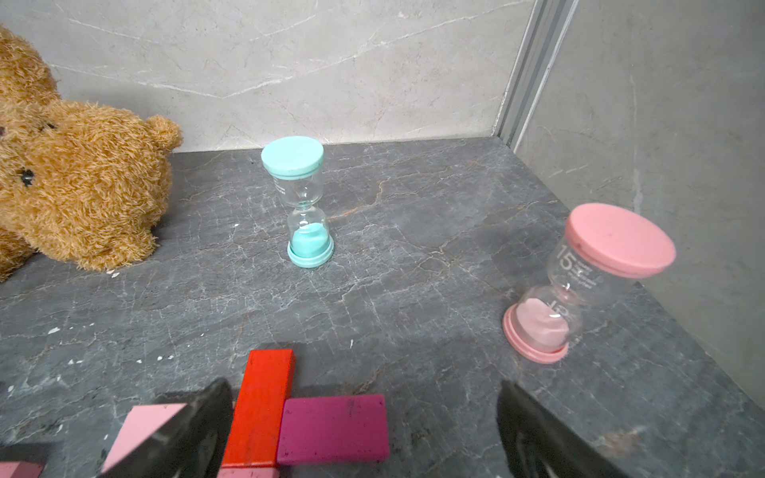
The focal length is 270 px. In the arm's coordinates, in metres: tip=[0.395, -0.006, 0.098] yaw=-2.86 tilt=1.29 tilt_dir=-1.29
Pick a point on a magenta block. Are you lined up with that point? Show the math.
Magenta block: pixel (333, 428)
Where the gripper would land, going straight down: (368, 446)
Gap right in the image ≈ -0.020 m
Gap up in the image ≈ 0.008 m
Image right, in the arm's axes = (cos(yaw), sin(yaw)) = (cos(-2.86), sin(-2.86)) = (-0.961, -0.278)
Image up, in the arm's axes = (-sin(yaw), cos(yaw)) = (0.278, -0.961)
Move = gap right · image right + gap up · image up = -0.020 · (-0.961, -0.278) + 0.008 · (0.278, -0.961) = (0.021, -0.002) m
Goal = tip + move = (0.395, -0.006) + (0.021, -0.002) = (0.416, -0.008) m
Distance to move = √(0.021² + (-0.002)²) = 0.021 m
Lined up (within 0.02 m)? 0.021 ≥ 0.02, so no
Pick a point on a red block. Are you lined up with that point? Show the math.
Red block: pixel (263, 406)
Where the gripper would land, going straight down: (368, 446)
Gap right in the image ≈ -0.061 m
Gap up in the image ≈ 0.018 m
Image right, in the arm's axes = (cos(yaw), sin(yaw)) = (cos(-2.86), sin(-2.86)) = (-0.961, -0.278)
Image up, in the arm's axes = (-sin(yaw), cos(yaw)) = (0.278, -0.961)
Move = gap right · image right + gap up · image up = -0.061 · (-0.961, -0.278) + 0.018 · (0.278, -0.961) = (0.064, 0.000) m
Goal = tip + move = (0.395, -0.006) + (0.064, 0.000) = (0.459, -0.006) m
Distance to move = √(0.064² + 0.000²) = 0.064 m
Lined up (within 0.02 m)? 0.064 ≥ 0.02, so no
